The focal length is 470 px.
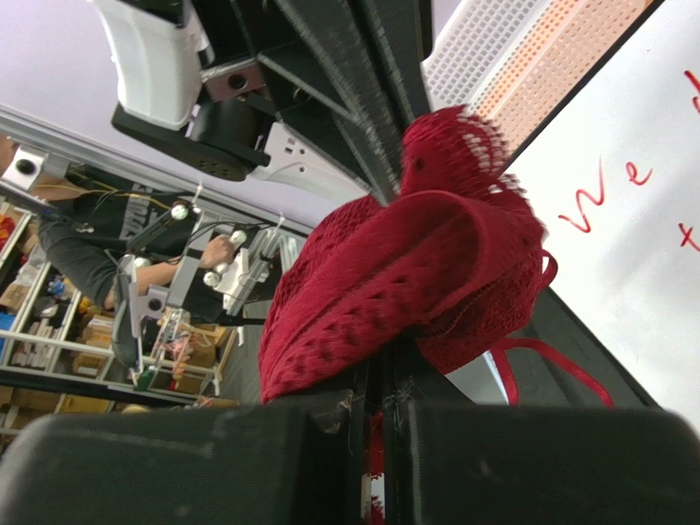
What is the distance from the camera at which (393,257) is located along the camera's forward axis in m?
0.090

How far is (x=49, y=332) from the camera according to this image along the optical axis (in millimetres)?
3883

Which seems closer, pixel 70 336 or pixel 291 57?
pixel 291 57

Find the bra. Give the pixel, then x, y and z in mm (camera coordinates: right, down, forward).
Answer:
[404, 273], at (10, 2, 87)

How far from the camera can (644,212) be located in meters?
0.317

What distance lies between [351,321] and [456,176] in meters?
0.040

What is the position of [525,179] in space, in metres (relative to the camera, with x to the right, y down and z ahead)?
(0.140, -0.066, 0.365)

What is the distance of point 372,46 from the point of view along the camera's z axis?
4.25 inches

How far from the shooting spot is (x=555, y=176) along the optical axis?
35.0 centimetres

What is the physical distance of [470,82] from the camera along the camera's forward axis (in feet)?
2.533

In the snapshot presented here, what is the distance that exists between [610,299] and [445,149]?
11.87 inches

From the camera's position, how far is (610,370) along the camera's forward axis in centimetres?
43.3

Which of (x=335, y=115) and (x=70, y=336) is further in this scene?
(x=70, y=336)

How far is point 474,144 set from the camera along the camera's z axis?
4.03 inches

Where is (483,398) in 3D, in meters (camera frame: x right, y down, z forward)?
(0.167, 0.169, 0.573)

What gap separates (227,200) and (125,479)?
2.853 ft

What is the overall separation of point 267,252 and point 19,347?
10.586ft

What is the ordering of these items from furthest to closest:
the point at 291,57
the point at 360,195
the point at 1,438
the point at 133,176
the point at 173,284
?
the point at 1,438 → the point at 173,284 → the point at 133,176 → the point at 360,195 → the point at 291,57
